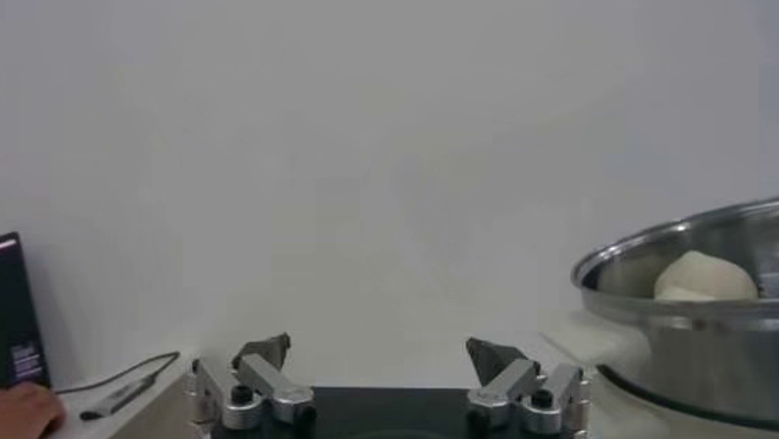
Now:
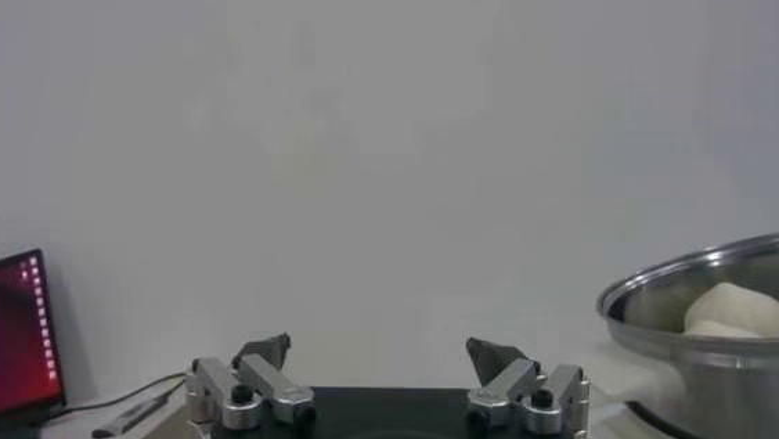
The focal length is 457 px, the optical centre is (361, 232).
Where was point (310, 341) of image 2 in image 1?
[295, 317]
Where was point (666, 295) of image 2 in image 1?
[637, 264]
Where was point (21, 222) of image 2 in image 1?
out of view
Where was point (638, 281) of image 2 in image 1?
[611, 252]
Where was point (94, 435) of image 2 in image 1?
[83, 416]
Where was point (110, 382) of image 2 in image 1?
[96, 364]
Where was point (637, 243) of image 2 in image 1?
[612, 214]
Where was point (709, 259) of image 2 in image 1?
[678, 230]
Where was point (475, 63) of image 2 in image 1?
[454, 36]
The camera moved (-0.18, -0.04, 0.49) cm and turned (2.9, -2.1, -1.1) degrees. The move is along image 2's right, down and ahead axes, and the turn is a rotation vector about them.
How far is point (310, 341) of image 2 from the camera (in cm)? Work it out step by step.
In image 1: (295, 317)
Lens distortion: small
With the camera's turn undone = (295, 317) rotated by (-2.9, 2.1, 1.1) degrees = (310, 340)
Shift in y = 340 - 341 = -1 px, too small to triangulate
Depth by eye ≈ 69.1 cm
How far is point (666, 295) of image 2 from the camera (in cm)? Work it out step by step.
In image 1: (637, 264)
Lens distortion: small
With the camera's turn undone = (637, 264) rotated by (-2.9, 2.1, 1.1) degrees = (661, 294)
Shift in x = 661 - 666 = -5 px, too small to triangulate
Depth by eye ≈ 43.7 cm
